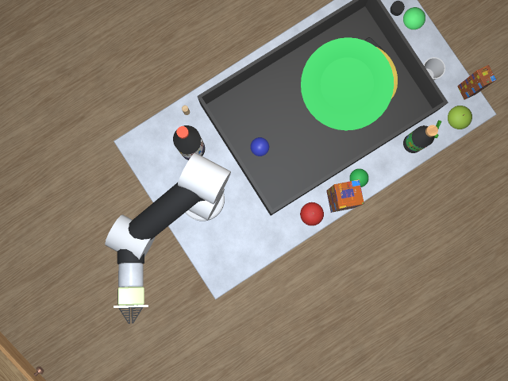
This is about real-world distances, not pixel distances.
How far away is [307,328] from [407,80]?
1048mm

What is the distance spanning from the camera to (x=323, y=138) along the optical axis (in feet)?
6.90

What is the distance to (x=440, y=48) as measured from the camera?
2129mm

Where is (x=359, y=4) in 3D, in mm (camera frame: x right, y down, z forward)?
(313, -554, 2069)

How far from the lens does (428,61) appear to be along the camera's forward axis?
6.739 ft

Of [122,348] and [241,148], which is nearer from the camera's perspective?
[241,148]

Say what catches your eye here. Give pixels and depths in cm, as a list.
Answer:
- cap (397, 8): 211.3 cm
- plate (347, 83): 203.1 cm

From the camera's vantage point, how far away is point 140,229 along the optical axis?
6.295 ft

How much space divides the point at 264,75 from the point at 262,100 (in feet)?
0.26

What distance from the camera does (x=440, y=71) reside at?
206.7 cm

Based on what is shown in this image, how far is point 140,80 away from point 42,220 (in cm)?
66.3

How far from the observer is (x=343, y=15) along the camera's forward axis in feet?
6.83

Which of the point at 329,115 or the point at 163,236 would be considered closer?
the point at 329,115

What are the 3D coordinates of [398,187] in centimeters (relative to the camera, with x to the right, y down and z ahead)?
(56.2, -1.1, 269.9)

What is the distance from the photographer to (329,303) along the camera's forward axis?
2661 millimetres

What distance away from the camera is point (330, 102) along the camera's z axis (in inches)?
80.84

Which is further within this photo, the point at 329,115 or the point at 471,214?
the point at 471,214

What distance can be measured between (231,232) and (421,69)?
2.404 feet
